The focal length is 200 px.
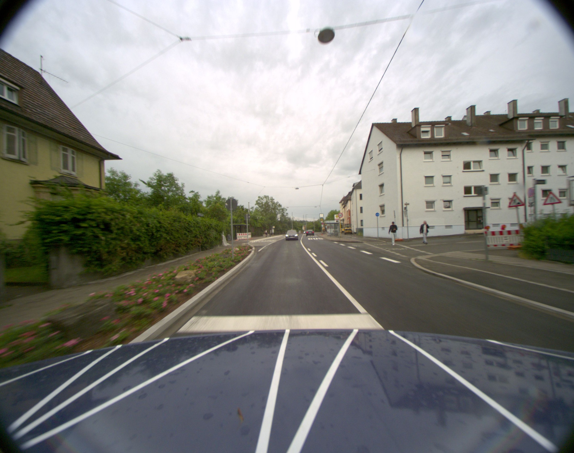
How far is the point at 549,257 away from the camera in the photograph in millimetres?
7308

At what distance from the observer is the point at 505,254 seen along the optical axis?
9.64 metres

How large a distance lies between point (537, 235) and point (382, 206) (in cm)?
1742

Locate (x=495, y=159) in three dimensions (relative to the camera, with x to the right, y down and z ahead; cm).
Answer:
(2180, -727, 2115)

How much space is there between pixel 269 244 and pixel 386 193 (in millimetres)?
14912

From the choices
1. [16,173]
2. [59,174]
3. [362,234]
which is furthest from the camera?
[362,234]

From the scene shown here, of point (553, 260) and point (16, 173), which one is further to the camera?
point (16, 173)

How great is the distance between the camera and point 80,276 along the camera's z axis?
6210mm

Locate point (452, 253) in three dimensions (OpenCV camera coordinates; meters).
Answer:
(8.88, 1.34, 10.86)

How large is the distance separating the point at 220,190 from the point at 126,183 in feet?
43.9

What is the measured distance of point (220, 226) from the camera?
17264mm

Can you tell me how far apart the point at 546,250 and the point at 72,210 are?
1613 cm

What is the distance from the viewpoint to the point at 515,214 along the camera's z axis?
21.3 metres

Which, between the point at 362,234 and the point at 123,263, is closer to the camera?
the point at 123,263

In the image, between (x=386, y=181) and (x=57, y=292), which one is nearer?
(x=57, y=292)

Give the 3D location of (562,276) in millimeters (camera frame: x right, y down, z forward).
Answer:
(7772, 1342, 5714)

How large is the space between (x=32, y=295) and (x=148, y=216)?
13.9ft

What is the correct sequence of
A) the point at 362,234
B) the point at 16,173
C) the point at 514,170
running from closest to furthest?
the point at 16,173, the point at 514,170, the point at 362,234

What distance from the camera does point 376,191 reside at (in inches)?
1034

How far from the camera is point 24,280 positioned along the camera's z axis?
22.4 ft

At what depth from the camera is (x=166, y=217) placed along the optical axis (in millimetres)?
10231

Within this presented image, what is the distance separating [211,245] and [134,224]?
8.11 meters

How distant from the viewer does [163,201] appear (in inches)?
766
